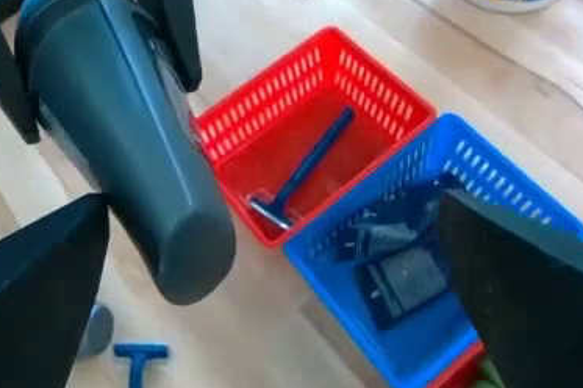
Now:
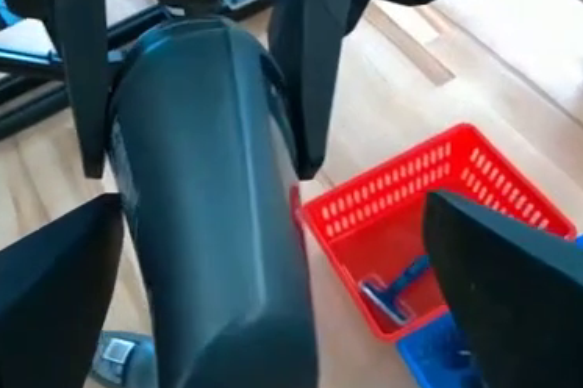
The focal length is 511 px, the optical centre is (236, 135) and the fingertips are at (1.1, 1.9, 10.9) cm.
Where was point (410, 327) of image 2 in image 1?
[294, 229]
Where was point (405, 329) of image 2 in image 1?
[290, 231]
